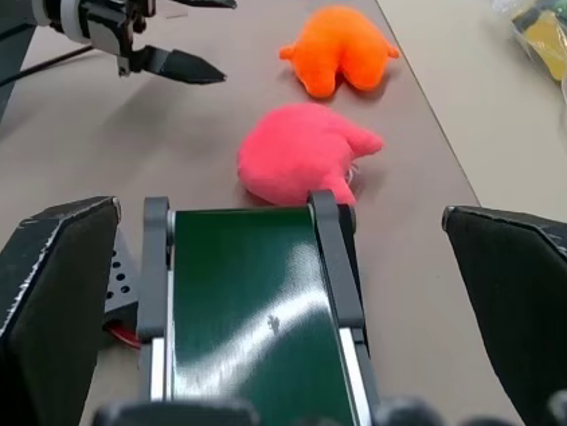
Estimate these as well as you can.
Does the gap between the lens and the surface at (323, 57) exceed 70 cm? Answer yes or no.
No
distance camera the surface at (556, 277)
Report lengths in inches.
2.9 in
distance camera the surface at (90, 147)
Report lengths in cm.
42.1 cm
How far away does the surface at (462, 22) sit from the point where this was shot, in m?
0.572 m
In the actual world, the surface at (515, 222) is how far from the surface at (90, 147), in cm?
39.2 cm
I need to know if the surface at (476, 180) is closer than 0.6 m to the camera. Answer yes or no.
Yes
